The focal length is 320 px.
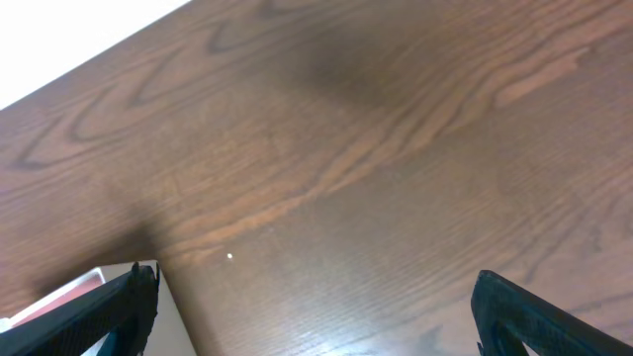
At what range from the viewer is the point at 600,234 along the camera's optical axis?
327 millimetres

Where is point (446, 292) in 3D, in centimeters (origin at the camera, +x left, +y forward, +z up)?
(-14.3, 34.3, -12.4)

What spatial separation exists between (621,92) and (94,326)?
489 millimetres

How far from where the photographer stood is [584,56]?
14.15 inches

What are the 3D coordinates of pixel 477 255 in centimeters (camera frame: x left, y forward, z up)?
(-17.6, 34.3, -8.5)

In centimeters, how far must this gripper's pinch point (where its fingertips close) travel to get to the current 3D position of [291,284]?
29.3

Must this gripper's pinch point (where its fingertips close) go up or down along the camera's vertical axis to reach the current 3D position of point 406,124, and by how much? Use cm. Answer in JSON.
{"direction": "up", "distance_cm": 9.7}

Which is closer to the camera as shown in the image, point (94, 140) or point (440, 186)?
point (440, 186)

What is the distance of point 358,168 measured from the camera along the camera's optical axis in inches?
15.04

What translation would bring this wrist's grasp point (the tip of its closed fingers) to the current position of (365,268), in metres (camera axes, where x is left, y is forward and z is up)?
(-0.059, 0.266, -0.069)

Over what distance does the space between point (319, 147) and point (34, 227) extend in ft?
1.370

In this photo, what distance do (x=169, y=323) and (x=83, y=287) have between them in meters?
0.098

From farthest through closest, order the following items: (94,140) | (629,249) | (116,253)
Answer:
(94,140) → (116,253) → (629,249)

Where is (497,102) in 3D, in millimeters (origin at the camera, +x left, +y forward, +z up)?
(-212, 368, 86)

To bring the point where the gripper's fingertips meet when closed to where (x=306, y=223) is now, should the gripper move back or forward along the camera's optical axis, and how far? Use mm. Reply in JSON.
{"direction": "forward", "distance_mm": 287}

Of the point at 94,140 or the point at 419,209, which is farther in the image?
the point at 94,140

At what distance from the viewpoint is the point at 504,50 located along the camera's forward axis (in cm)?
37.6

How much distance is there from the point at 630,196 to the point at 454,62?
229mm

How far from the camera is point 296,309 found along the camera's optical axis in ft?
1.203

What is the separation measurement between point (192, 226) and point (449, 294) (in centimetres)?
31.2

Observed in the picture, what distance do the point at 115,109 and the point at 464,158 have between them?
1.548ft

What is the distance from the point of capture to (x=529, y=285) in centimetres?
33.0

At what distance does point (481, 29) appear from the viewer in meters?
0.385

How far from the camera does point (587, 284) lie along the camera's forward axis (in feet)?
1.055

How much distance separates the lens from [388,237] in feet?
1.190

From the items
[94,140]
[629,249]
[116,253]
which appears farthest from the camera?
[94,140]

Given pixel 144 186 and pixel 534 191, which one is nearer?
pixel 534 191
